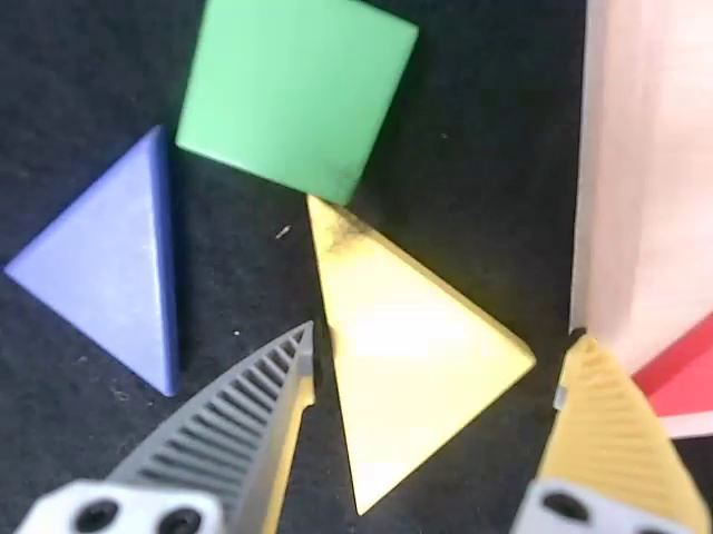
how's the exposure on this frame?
Bright, with glare on the yellow block
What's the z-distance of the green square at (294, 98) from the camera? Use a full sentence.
The distance from the camera to the green square at (294, 98) is 9.1 centimeters.
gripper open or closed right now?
Open
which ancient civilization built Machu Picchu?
The Inca
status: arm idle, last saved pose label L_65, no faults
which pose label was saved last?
L_65
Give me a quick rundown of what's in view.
A green square-shaped block, a blue triangular block and a yellow triangular block sit on a dark, speckled surface. The gripper's two fingers reach in from the bottom, on either side of part of the yellow block. On the right is a pale, light-coloured object with a red piece partly visible at its lower part.
